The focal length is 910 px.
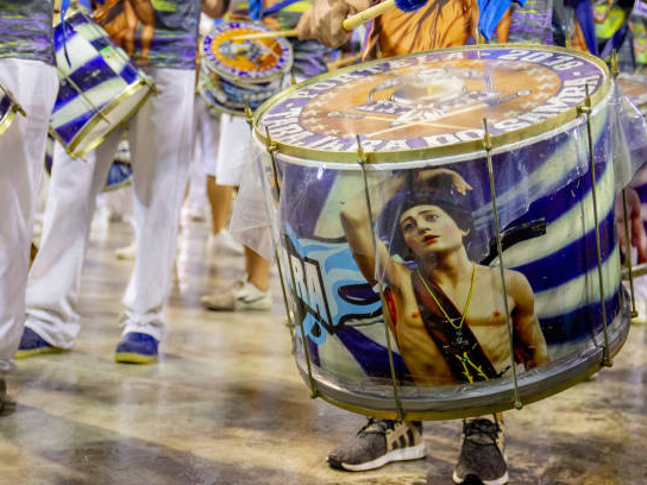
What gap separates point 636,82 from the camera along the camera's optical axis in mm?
2893

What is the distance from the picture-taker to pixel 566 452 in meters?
2.41

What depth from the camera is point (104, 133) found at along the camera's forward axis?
3.15m

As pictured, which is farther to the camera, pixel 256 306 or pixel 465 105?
pixel 256 306

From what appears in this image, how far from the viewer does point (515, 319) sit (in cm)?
173

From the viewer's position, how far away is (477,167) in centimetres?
162

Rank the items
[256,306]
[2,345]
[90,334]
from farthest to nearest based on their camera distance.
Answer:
[256,306] > [90,334] > [2,345]

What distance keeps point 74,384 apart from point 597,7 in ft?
7.98

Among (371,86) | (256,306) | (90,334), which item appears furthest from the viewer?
(256,306)

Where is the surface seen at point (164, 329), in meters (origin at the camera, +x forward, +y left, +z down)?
(3.54, 0.62, 0.34)

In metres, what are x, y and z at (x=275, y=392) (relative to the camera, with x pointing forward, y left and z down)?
(2.92, 0.16, 0.49)

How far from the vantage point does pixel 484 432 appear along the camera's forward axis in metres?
2.27

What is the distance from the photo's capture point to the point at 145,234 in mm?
3385

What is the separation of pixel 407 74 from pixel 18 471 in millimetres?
1318

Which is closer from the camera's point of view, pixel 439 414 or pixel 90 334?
pixel 439 414

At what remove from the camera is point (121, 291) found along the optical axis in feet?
14.9

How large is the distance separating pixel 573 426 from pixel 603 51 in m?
1.62

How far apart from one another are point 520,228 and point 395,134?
290 millimetres

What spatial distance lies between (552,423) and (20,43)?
1.87 metres

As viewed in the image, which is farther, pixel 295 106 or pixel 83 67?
pixel 83 67

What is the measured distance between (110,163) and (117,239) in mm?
2978

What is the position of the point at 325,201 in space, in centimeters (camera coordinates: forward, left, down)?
(172, 0, -8)

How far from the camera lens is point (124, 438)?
2446 mm
